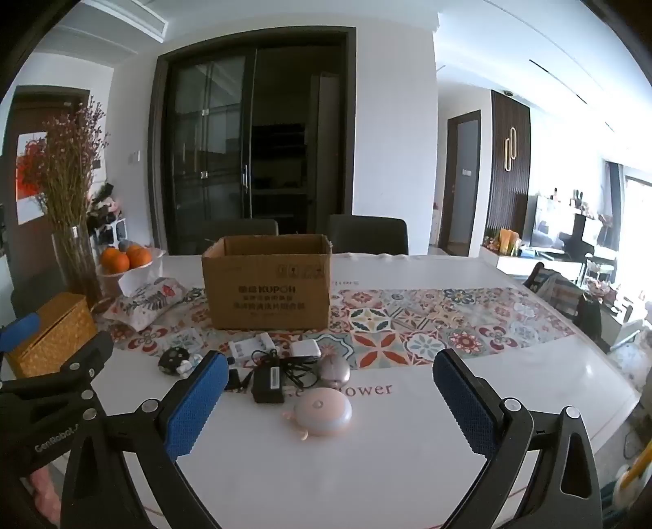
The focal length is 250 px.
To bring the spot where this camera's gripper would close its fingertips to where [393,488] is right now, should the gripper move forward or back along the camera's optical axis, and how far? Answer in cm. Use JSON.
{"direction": "forward", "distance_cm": 6.7}

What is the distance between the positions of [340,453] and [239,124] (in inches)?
75.81

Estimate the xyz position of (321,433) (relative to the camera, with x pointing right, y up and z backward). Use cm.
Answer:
(-0.9, -18.1, -25.7)

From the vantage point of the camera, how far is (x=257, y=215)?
189.8cm

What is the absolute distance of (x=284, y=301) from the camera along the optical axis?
0.435m

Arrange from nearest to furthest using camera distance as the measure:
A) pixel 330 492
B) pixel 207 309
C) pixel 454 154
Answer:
pixel 330 492, pixel 207 309, pixel 454 154

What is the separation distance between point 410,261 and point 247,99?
5.245 ft

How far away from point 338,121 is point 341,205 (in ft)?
2.170

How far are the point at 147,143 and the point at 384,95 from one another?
1.797 metres

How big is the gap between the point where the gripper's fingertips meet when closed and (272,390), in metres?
0.216

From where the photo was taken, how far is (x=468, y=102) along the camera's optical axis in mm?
2310

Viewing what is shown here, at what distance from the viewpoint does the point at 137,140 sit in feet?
4.310

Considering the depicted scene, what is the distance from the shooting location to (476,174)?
254.0 cm

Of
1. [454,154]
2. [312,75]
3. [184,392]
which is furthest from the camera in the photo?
[454,154]

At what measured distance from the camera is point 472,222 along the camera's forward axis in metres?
2.773

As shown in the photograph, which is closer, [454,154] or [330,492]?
[330,492]

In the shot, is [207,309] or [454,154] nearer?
[207,309]

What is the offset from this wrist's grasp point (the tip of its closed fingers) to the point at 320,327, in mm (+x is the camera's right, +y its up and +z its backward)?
(-19, -53, -340)

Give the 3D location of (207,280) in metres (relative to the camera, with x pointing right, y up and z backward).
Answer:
(-0.213, 0.000, -0.403)

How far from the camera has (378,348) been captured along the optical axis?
16.96 inches

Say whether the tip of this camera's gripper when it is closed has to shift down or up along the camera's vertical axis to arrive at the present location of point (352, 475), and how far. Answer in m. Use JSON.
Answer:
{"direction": "down", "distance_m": 0.179}

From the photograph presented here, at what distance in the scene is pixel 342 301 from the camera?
22.97 inches

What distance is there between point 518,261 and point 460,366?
2.988m

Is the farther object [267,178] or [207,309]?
[267,178]

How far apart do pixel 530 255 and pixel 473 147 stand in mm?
1689

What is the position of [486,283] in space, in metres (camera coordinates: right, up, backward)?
(0.505, -0.010, -0.699)

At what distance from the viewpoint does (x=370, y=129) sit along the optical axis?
1.434 meters
